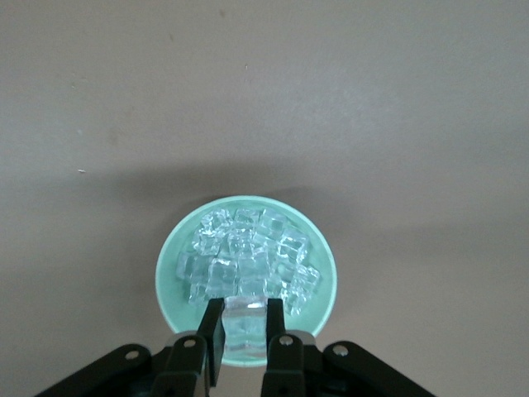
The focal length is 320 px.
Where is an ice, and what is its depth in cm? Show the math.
Location: (293, 247)
Opposite edges: (279, 240), (306, 249)
Span in pixels = sqrt((306 - 279)**2 + (249 - 240)**2) = 28 px
Real span ~ 2.3 cm
Distance from the camera = focal length * real span / span in pixels = 320 * 2.3 / 28 = 26.3 cm
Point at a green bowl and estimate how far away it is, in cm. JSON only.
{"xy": [183, 316], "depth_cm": 25.4}
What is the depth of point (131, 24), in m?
0.25
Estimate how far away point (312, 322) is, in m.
0.25
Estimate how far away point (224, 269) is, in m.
0.26
